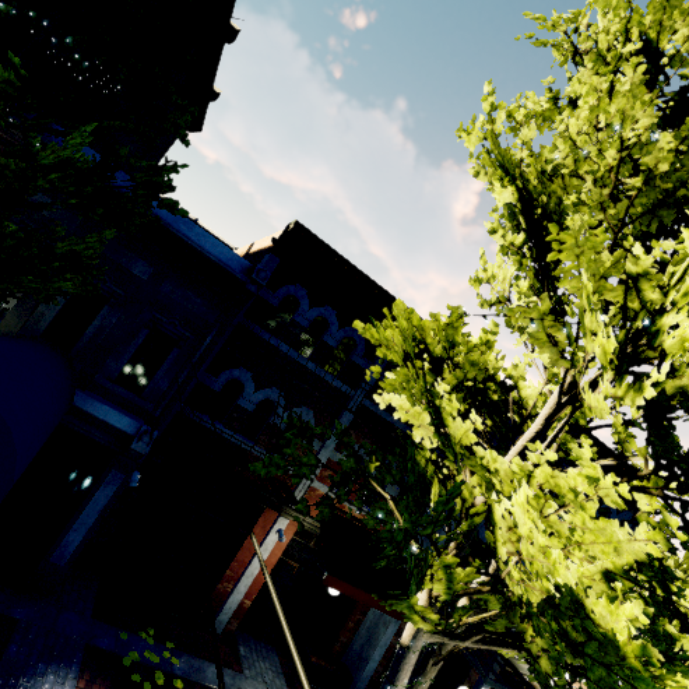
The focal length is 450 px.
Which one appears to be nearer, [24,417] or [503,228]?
[24,417]

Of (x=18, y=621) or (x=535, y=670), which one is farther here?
(x=18, y=621)

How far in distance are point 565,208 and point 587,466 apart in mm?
4040

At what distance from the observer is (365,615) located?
43.8ft

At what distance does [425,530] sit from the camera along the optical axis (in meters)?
5.77

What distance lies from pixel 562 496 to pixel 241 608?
937cm

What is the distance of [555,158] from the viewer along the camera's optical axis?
26.1 ft

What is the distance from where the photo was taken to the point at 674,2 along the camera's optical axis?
694 centimetres

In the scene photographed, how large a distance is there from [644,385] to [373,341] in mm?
4398

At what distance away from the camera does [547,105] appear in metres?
8.68

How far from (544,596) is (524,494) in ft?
6.43

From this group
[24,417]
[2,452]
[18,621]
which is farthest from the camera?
[18,621]

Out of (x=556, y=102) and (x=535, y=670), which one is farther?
(x=556, y=102)

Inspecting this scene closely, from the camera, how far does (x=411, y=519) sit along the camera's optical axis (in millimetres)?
5361

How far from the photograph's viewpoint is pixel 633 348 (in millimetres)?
6615

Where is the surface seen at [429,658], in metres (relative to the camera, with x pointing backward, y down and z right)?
(-8.45, 5.45, 1.47)

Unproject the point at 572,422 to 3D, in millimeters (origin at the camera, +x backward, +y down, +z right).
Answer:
(-9960, 1611, 4841)

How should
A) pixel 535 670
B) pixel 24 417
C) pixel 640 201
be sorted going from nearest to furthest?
pixel 24 417 → pixel 535 670 → pixel 640 201

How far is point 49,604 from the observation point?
8967 millimetres

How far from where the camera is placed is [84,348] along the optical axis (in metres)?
8.82

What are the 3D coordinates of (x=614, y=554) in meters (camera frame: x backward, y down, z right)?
(-5.50, 2.36, 3.07)

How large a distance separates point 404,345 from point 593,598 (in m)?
4.18

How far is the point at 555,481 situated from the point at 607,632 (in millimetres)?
1751
